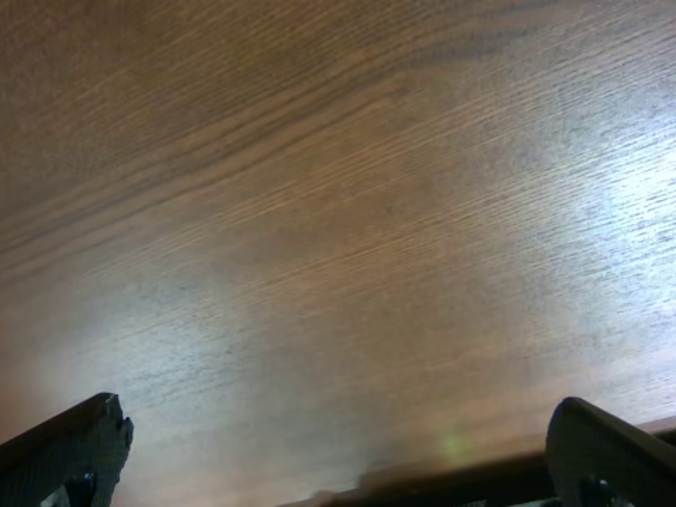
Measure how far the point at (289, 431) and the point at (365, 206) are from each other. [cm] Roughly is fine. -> 21 cm
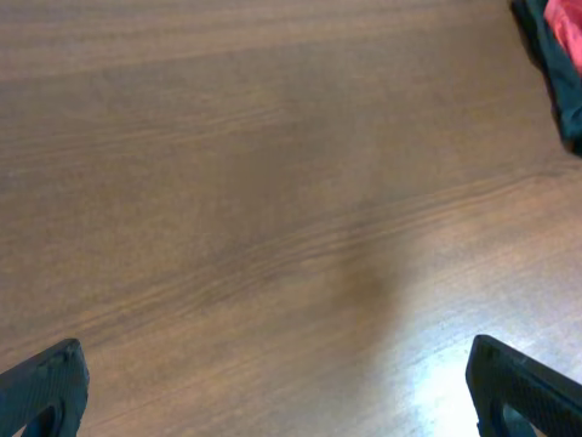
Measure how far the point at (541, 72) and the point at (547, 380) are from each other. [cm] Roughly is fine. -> 74 cm
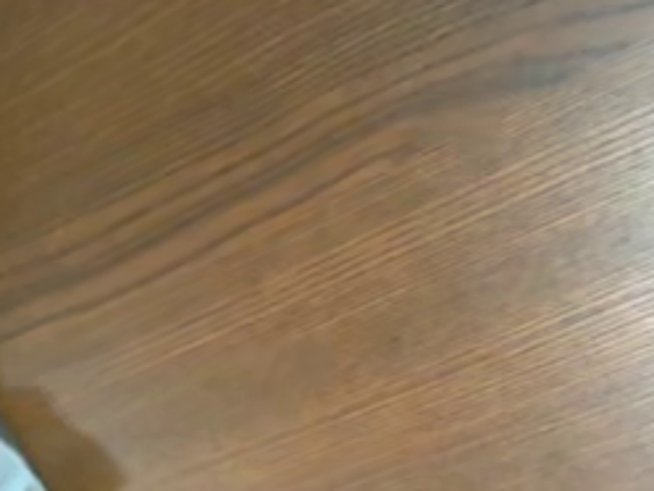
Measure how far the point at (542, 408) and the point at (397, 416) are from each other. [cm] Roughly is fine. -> 5 cm
